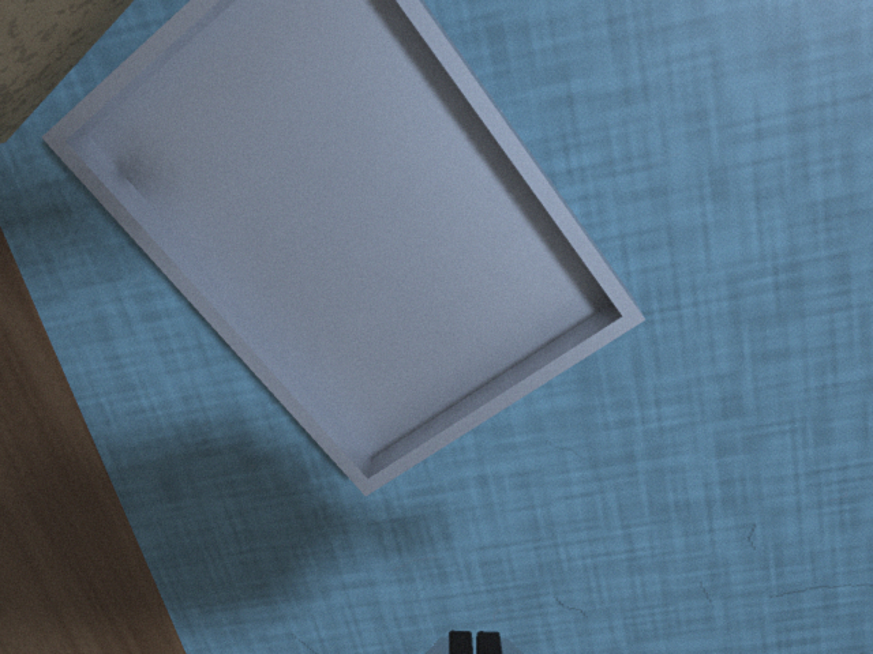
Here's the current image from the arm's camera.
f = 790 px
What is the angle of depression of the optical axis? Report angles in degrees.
68 deg
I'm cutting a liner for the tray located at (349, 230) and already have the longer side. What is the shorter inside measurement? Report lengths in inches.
3.6 inches
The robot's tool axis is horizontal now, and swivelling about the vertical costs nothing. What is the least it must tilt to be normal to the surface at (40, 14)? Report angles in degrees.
0 deg
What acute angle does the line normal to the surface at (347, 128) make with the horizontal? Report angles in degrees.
90 deg
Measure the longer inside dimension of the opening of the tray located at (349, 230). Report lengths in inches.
5.1 inches
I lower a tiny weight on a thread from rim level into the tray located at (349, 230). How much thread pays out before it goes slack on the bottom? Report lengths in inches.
0.5 inches
